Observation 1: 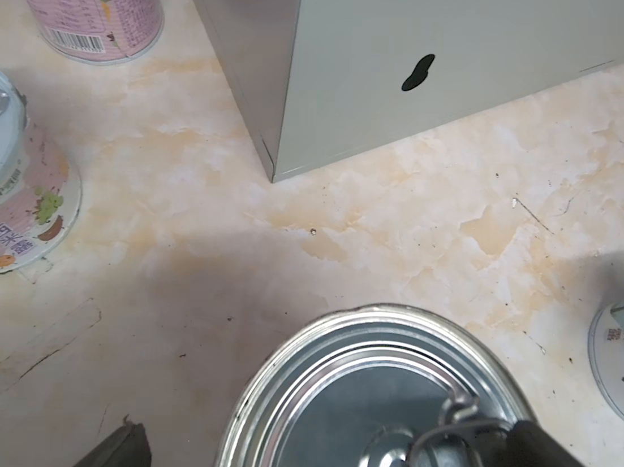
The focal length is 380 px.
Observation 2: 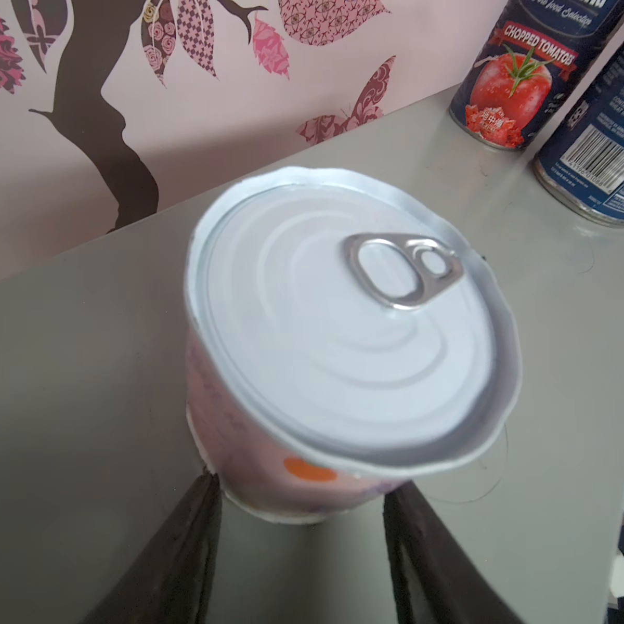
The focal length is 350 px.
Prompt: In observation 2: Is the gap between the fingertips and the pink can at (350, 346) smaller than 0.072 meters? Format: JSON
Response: {"value": true}

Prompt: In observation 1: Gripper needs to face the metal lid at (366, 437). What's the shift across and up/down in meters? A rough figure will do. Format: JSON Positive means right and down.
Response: {"right_m": 0.01, "down_m": 0.00}

